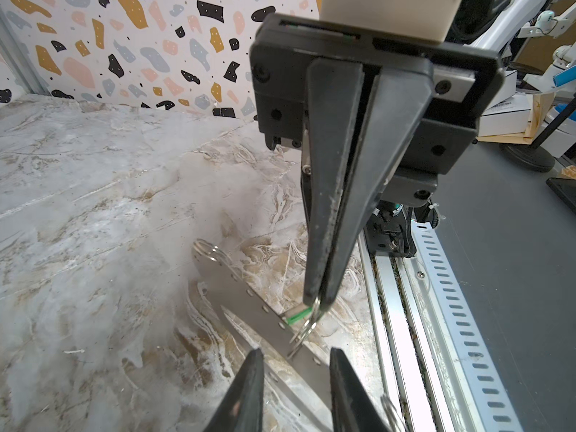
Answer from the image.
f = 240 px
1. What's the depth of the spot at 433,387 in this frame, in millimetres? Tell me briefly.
The distance between the lens and the spot at 433,387 is 238 millimetres.
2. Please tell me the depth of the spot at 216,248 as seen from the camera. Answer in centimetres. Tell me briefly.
Along the camera's viewing axis, the spot at 216,248 is 32.8 centimetres out.
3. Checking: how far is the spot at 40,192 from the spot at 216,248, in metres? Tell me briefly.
The spot at 40,192 and the spot at 216,248 are 0.295 metres apart.
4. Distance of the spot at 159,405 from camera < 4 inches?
No.
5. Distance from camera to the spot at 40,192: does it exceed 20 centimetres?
Yes.
